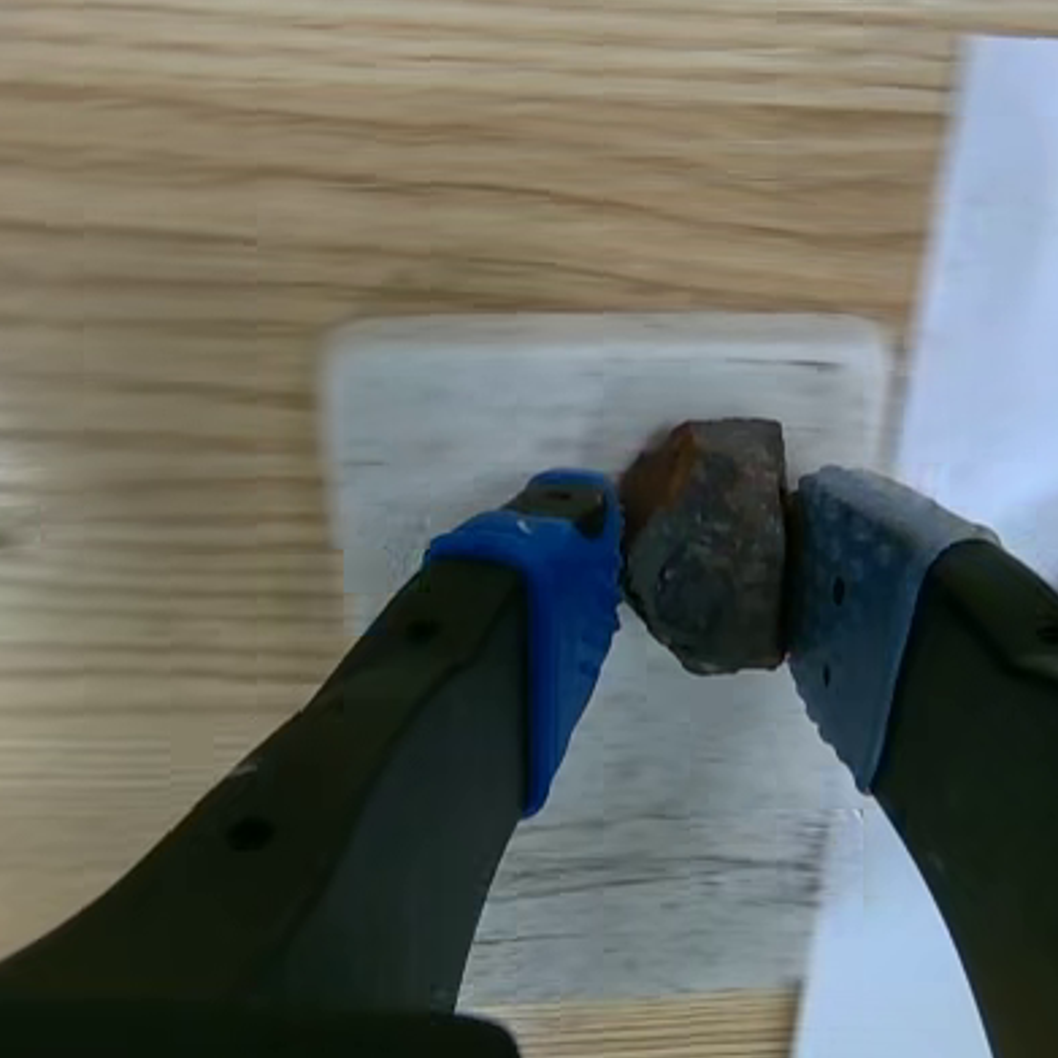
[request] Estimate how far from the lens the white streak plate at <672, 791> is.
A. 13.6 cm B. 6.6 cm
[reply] A
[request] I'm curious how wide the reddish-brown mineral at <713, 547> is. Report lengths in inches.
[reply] 0.8 in
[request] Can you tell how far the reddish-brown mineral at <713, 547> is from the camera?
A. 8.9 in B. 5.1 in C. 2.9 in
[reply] B
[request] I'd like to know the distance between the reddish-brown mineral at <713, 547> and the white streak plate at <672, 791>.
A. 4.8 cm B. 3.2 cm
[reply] B
